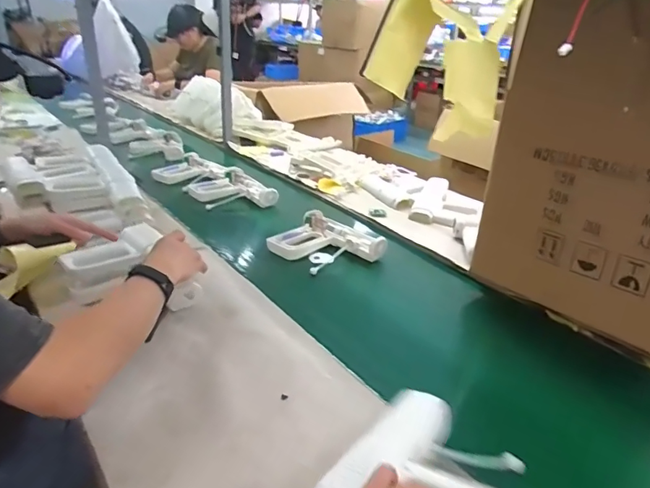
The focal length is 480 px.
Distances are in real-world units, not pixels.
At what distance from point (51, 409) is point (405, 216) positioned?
92.6cm

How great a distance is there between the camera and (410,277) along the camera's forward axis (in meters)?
1.015

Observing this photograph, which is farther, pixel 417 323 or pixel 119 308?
pixel 417 323

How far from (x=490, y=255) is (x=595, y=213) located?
19.5 centimetres

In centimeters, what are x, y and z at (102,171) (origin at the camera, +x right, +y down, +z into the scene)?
(-56.8, -18.4, 122.8)

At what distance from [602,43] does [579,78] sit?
53 millimetres

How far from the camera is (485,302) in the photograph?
3.155 ft

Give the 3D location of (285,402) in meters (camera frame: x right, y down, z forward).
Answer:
(-0.055, 0.219, 0.662)

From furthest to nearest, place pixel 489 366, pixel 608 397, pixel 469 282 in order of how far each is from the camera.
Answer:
pixel 469 282 > pixel 489 366 > pixel 608 397

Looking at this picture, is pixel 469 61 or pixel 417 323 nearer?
pixel 469 61

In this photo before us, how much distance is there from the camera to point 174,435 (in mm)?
592

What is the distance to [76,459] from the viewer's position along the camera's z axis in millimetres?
767

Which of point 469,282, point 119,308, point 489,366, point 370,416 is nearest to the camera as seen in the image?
point 119,308

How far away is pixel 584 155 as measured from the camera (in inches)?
28.96

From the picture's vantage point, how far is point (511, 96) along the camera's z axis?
0.803 m

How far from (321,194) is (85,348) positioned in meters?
0.923

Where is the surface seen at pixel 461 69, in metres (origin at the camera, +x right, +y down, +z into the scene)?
(0.110, -0.141, 0.387)

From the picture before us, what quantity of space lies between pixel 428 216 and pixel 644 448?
0.664 m

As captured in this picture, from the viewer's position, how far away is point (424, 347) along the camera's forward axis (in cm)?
89.4

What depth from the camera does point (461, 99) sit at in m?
0.396

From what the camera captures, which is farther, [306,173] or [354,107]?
[354,107]

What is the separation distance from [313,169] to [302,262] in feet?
1.810

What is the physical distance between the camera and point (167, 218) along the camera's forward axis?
115.6 centimetres
